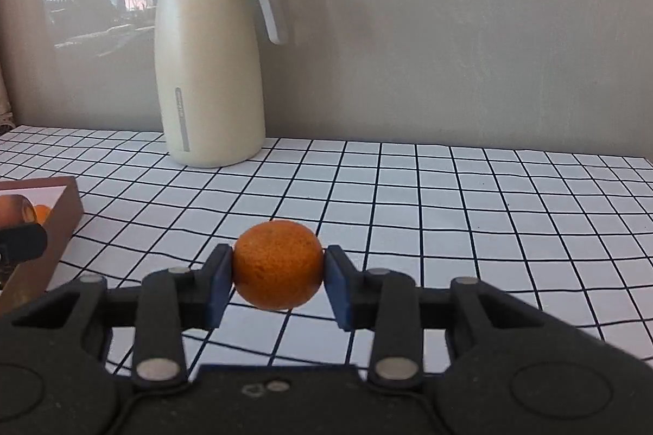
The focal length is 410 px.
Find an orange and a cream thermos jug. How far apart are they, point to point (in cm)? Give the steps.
Orange: pixel (278, 263), depth ≈ 13.1 cm
Cream thermos jug: pixel (208, 72), depth ≈ 44.9 cm
Gap across the image ≈ 15.3 cm
Depth gap = 44.9 - 13.1 = 31.8 cm
Total distance = √(gap across the image² + depth gap²) = √(15.3² + 31.8²) = 35.3 cm
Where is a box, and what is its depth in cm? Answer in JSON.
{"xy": [31, 278], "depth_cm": 27.1}
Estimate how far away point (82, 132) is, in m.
0.659
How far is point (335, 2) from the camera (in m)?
0.506
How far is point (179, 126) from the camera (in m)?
0.474
